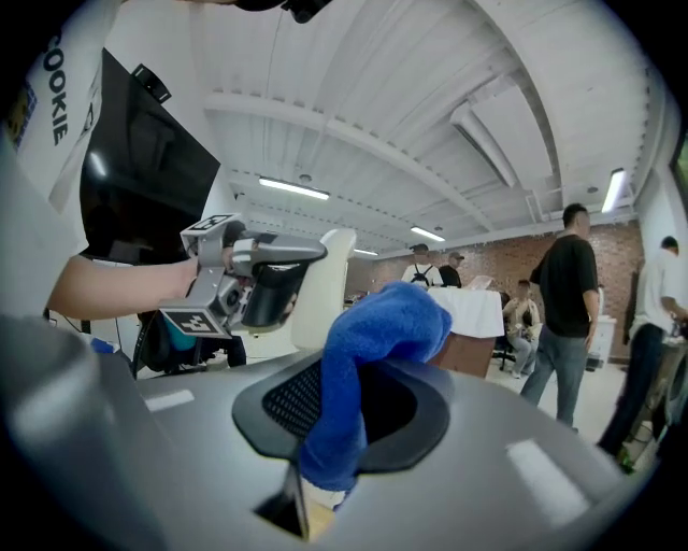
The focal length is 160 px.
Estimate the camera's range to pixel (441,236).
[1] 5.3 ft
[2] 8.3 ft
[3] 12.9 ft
[3] 12.9 ft
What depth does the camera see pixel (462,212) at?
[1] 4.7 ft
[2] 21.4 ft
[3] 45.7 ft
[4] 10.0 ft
[4] 10.0 ft
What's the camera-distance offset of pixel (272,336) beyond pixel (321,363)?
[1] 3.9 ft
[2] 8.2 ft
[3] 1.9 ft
[2] 8.2 ft
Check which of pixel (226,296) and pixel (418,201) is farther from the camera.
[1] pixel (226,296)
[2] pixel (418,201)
[2] pixel (418,201)
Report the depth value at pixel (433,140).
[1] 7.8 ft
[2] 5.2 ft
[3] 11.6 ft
[2] 5.2 ft
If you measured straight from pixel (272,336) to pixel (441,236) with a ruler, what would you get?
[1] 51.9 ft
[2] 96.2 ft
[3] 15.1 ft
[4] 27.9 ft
[3] 15.1 ft
